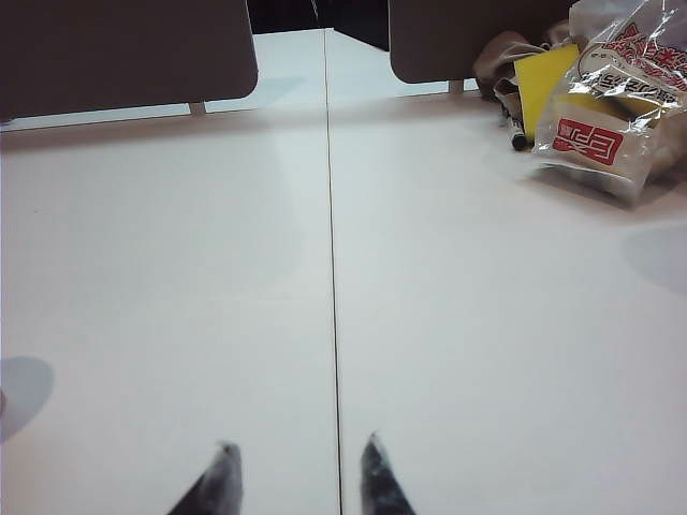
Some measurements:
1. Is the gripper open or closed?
It's open.
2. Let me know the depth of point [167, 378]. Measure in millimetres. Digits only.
298
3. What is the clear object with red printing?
It is a printed plastic bag.
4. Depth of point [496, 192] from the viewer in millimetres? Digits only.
472
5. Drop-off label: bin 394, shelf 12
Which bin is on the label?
The label says bin 394.
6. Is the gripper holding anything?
No, it's empty.
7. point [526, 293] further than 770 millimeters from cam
no
